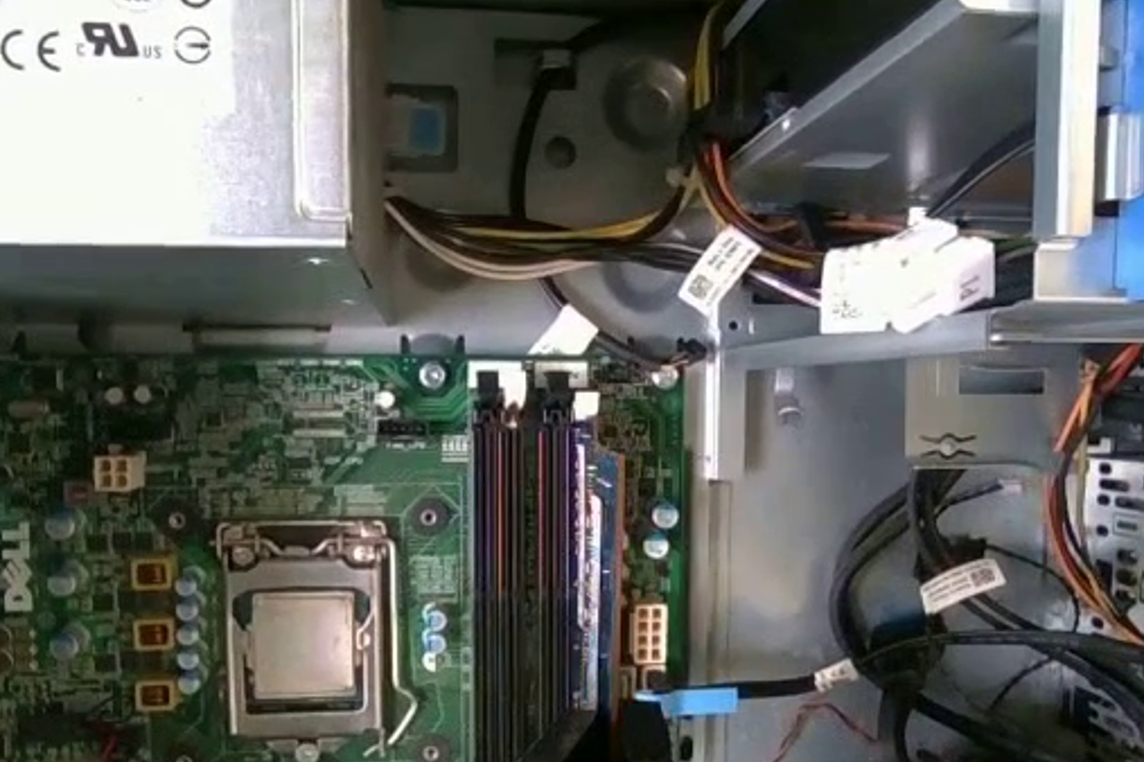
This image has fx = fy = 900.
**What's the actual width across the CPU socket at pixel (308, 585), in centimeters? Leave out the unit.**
4.9

